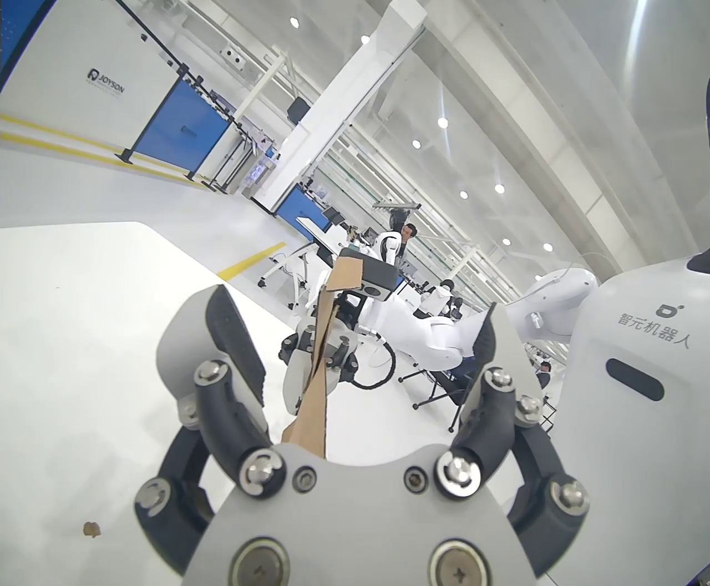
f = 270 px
How far off is pixel (x=393, y=247) from whoever took this picture in m? Digits only. 2.73
In this image, is pixel (x=172, y=70) over 1.7 meters away from the camera? yes
Would pixel (x=354, y=451) be more than 0.75 meters from the camera in this shot? yes
